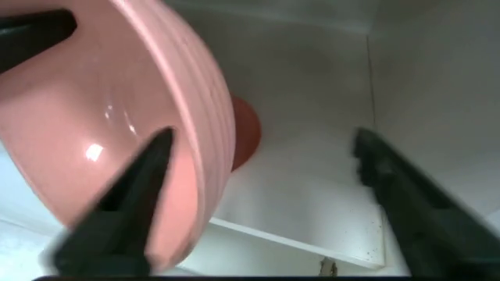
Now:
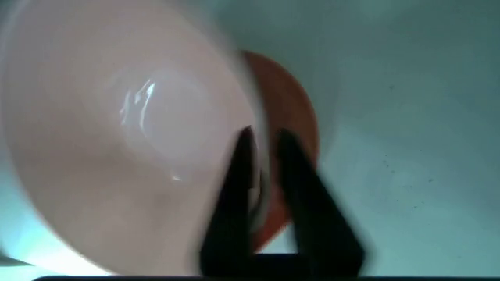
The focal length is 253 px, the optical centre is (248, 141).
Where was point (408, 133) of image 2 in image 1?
[305, 144]
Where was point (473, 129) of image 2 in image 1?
[330, 147]
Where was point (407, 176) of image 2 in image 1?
[301, 161]
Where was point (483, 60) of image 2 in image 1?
[341, 123]
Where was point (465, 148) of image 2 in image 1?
[326, 153]
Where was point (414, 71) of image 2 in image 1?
[313, 121]
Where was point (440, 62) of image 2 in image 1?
[324, 120]
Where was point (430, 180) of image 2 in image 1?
[310, 164]
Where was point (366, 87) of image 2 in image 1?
[291, 123]
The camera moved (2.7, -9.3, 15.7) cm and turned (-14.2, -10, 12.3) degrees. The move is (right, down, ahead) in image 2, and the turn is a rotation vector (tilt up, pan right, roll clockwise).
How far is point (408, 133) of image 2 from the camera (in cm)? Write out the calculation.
In image 1: (305, 144)
Lens distortion: small
Corrected for the turn = (305, 144) rotated by (14.2, 10, -12.3) degrees = (349, 60)
Parallax in y = 60 - 133 = -73 px
Pixels from centre = 60 - 141 = -81 px
Depth = (focal length · move down - pixels from centre · move ahead) / parallax = (253 · (-9.3) - (-81) · 15.7) / (-73) = (-2352.9 - (-1271.7)) / (-73) = -1081.2 / (-73) = 14.8 cm
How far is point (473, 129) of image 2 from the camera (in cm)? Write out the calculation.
In image 1: (330, 147)
Lens distortion: small
Corrected for the turn = (330, 147) rotated by (14.2, 10, -12.3) degrees = (378, 56)
Parallax in x = 378 - 473 = -95 px
Pixels from centre = 378 - 248 = 130 px
Depth = (focal length · move right - pixels from centre · move ahead) / parallax = (253 · 2.7 - 130 · 15.7) / (-95) = (683.1 - 2041) / (-95) = -1357.9 / (-95) = 14.3 cm
